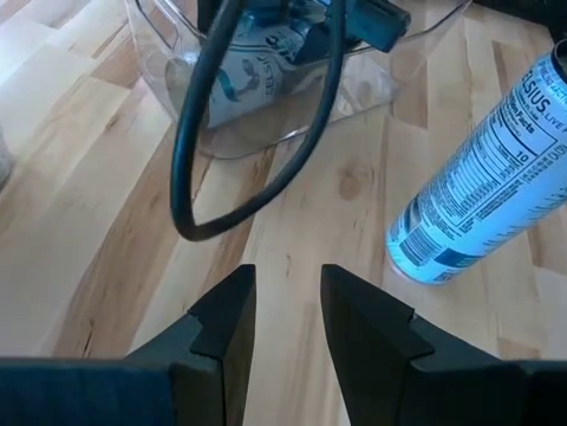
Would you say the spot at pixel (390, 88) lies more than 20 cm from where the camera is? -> Yes
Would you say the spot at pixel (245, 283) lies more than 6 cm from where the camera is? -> Yes
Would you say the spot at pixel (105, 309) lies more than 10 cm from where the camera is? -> Yes
